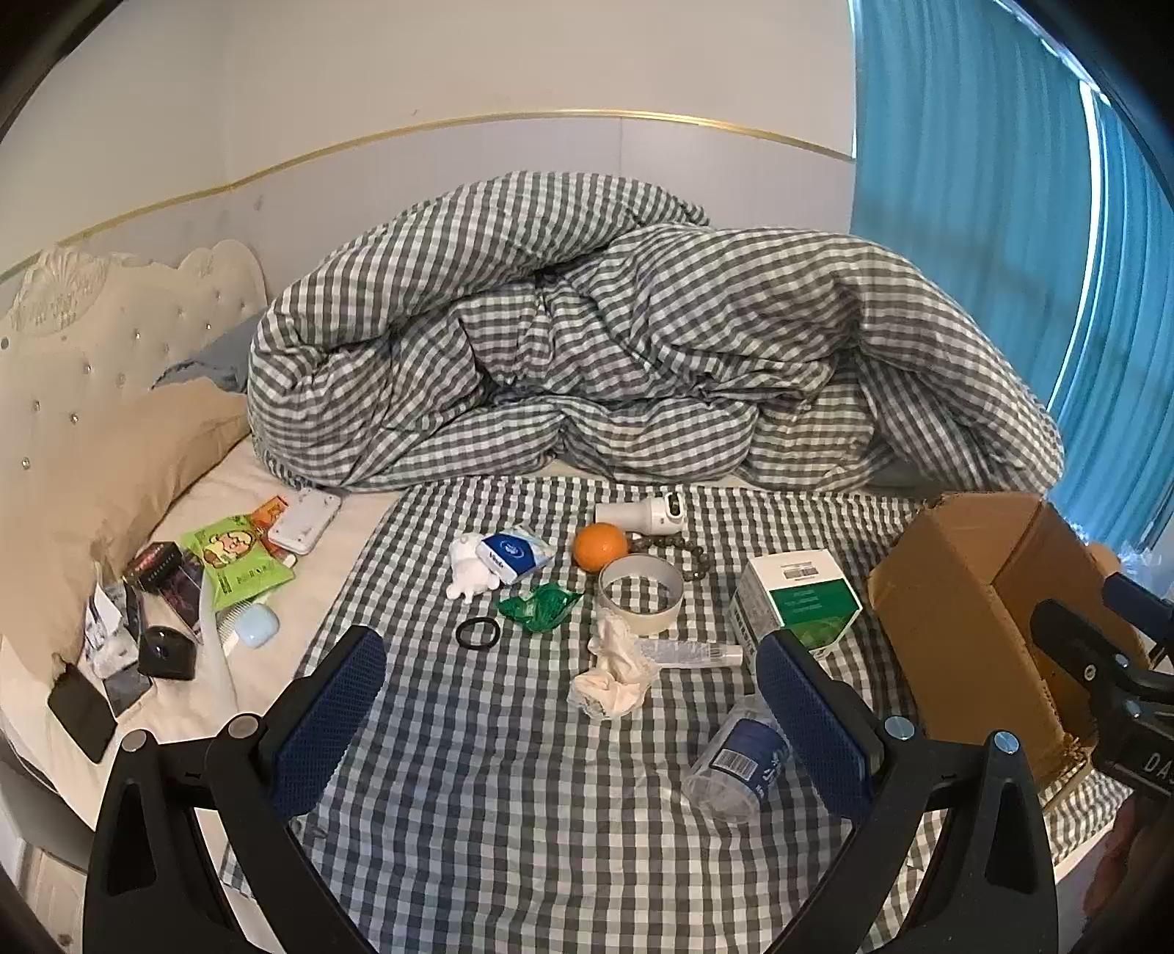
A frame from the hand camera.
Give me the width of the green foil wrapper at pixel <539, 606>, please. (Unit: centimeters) Maybe 7.0 cm.
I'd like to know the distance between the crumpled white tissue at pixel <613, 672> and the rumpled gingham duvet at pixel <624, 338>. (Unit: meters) Straight line: 0.372 m.
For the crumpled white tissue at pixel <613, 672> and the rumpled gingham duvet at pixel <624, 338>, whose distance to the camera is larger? The rumpled gingham duvet is further.
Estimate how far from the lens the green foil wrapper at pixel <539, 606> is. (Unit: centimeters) 40.7 cm.
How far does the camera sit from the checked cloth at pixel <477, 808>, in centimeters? It's 27.6 cm away.
